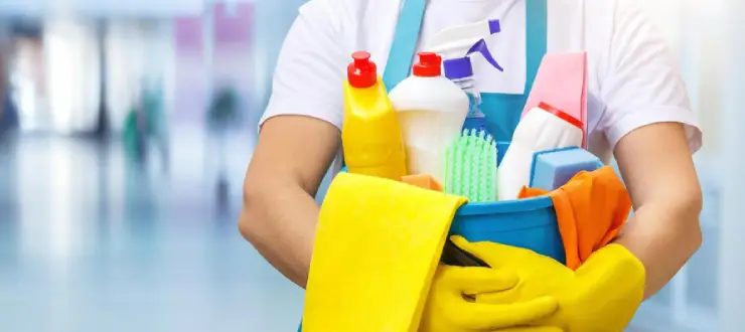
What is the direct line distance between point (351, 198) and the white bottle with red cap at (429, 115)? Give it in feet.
0.6
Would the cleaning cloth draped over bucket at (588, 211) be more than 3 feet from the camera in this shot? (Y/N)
Y
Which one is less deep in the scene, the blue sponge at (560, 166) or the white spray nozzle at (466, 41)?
blue sponge
